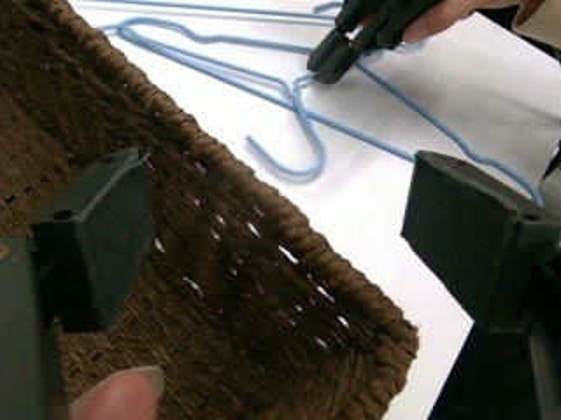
How far into the scene is pixel x=265, y=105, counting from the camera in cm? 31.4 cm.
Estimate the distance between the camera and pixel x=383, y=104. Use cm. 35.9 cm.
does pixel x=514, y=293 exceed 20 cm in distance from the camera
(yes/no) No.
how much further is pixel x=421, y=391 than pixel x=121, y=184 from the cam
Use cm. 13.6 cm.
What distance separates pixel x=21, y=139 from the camera in cm? 22.7 cm.
How far back from the lens is pixel x=511, y=221 in cm? 7.7 cm.
How much distance lies between pixel x=21, y=139 and pixel x=383, y=104, point to point in cm? 29.5 cm.
Based on this photo, what's the distance between pixel x=265, y=105 and pixel x=511, y=221 in cm? 25.9 cm.
